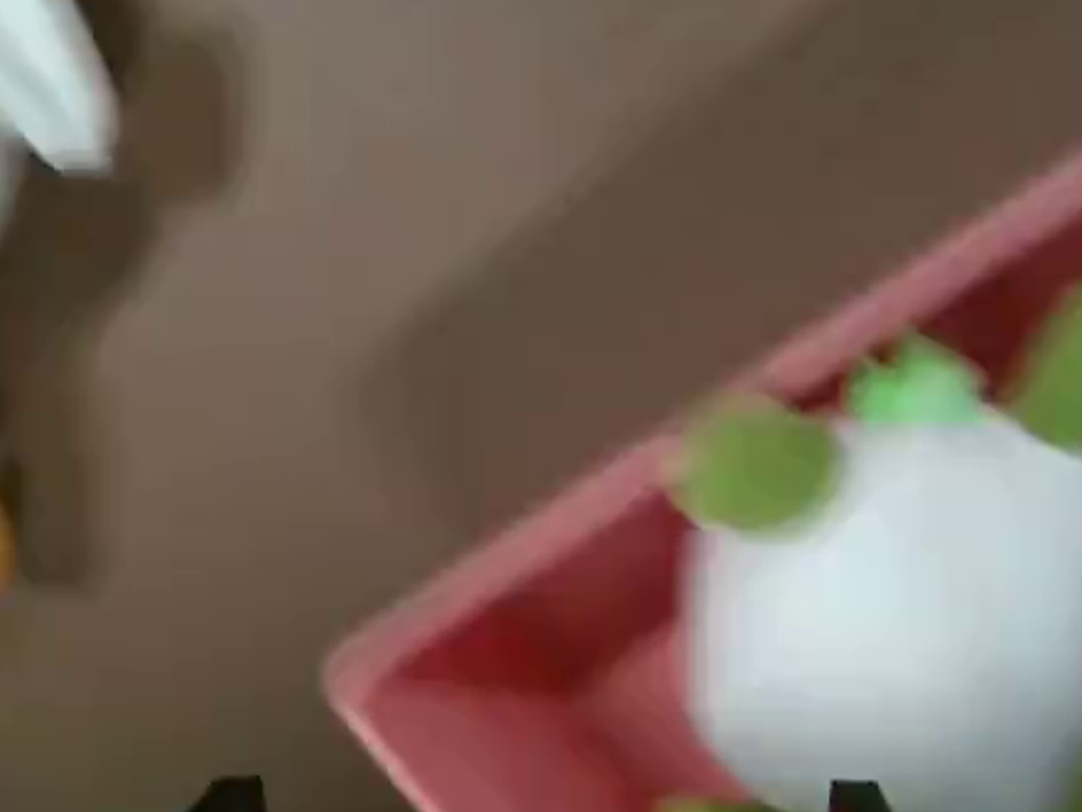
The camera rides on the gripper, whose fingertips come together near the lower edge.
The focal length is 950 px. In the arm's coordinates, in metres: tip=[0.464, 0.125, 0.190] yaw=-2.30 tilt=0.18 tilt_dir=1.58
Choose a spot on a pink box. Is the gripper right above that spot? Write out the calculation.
Pink box: at (514, 697)
Where the gripper would land: (631, 557)
Offset right in the picture ≈ -0.042 m
Offset up in the picture ≈ -0.059 m
Picture right, in the arm's axes = (cos(yaw), sin(yaw)) = (cos(-2.30), sin(-2.30)) = (-0.666, -0.746)
Picture up, in the arm's axes = (-sin(yaw), cos(yaw)) = (0.746, -0.666)
Move = offset right * picture right + offset up * picture up = -0.042 * (-0.666, -0.746) + (-0.059) * (0.746, -0.666) = (-0.016, 0.071) m
Target = tip + move = (0.464, 0.125) + (-0.016, 0.071) = (0.448, 0.196) m
Length of the move = sqrt((-0.016)^2 + 0.071^2) = 0.073 m
Lined up (within 0.02 m)? 0.073 >= 0.02, so no
